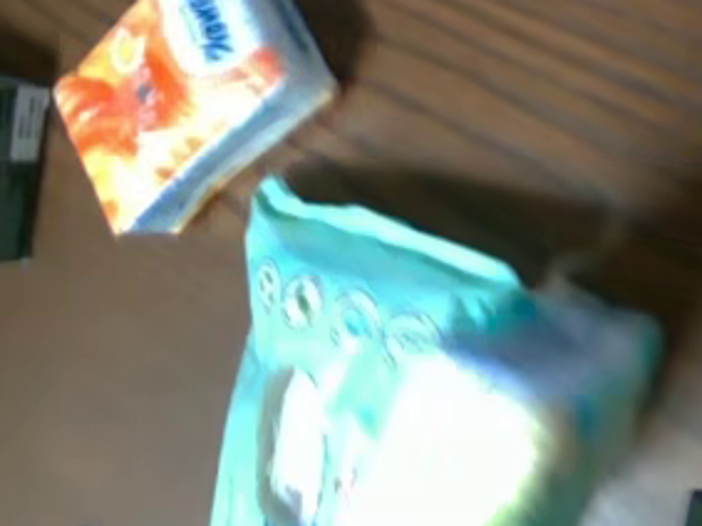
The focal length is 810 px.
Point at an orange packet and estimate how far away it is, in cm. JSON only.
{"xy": [204, 78], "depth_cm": 19.8}
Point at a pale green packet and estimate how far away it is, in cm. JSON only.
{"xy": [422, 373], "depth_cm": 13.4}
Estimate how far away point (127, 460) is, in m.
0.28
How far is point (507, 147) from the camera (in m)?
0.20
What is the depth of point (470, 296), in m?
0.17
